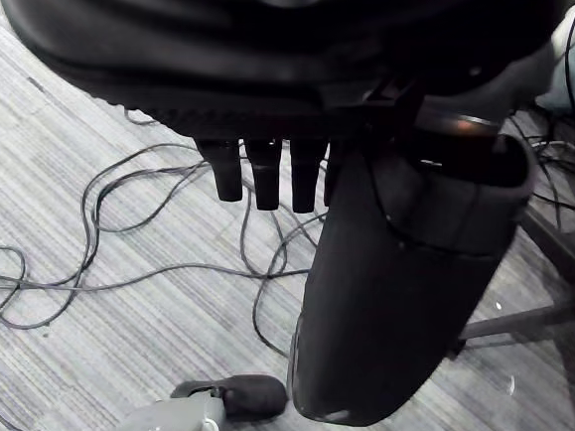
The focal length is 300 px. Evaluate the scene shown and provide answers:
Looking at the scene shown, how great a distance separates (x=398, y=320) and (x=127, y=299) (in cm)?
63.1

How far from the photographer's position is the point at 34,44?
5.7 cm

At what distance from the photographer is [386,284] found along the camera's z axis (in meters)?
0.082

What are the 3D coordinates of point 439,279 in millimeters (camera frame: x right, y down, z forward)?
(41, 17, 77)

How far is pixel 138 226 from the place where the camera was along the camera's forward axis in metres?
0.661

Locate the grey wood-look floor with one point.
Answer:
(77, 231)

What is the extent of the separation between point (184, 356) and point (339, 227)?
58.8 cm

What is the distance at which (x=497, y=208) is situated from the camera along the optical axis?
6.5cm

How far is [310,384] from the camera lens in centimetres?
13.4

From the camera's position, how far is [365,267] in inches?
3.29

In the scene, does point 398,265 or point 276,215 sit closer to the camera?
point 398,265

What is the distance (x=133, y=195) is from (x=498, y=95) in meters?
0.722

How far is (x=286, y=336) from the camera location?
59.0cm

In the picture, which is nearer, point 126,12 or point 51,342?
point 126,12

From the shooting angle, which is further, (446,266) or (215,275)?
(215,275)

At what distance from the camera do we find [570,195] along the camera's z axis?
29.13 inches

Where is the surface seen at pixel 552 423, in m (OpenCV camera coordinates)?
(0.557, 0.438, 0.563)

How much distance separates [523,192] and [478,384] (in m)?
0.715
